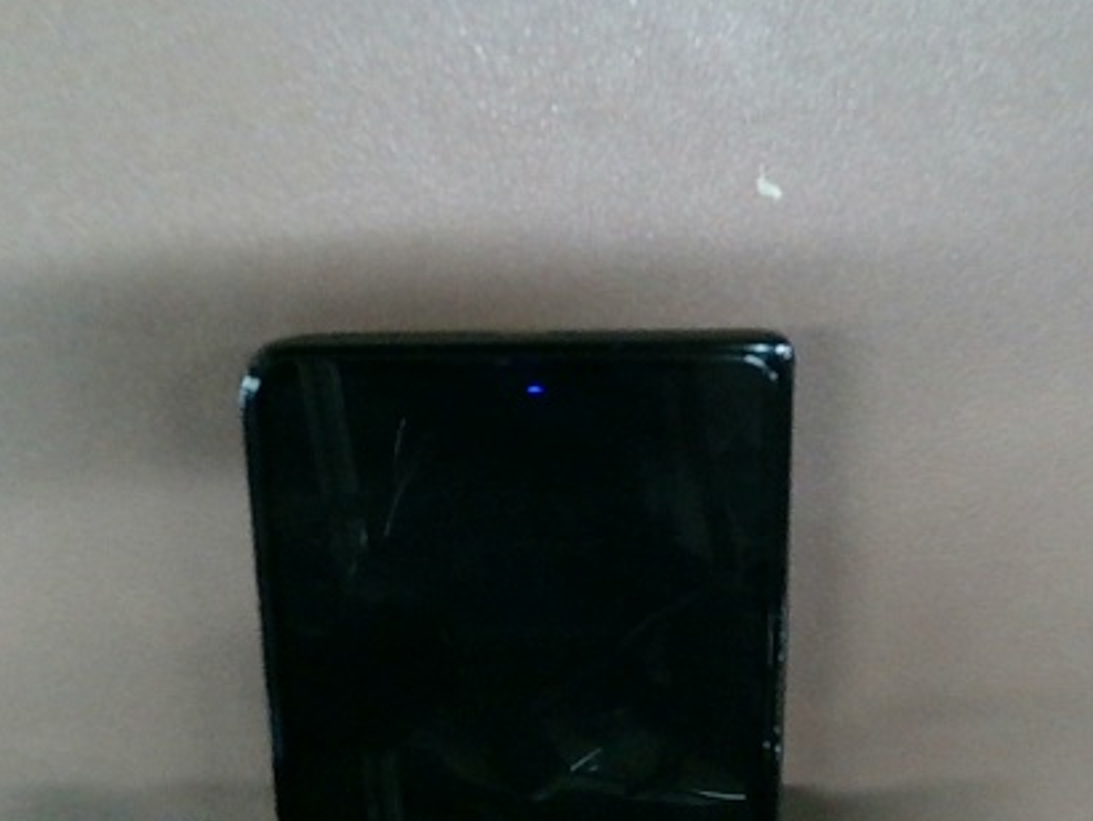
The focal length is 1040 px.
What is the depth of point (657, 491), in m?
0.132
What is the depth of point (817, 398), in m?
0.142
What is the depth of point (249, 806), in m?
0.152
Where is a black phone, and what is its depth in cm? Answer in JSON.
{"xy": [523, 531], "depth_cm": 13.2}
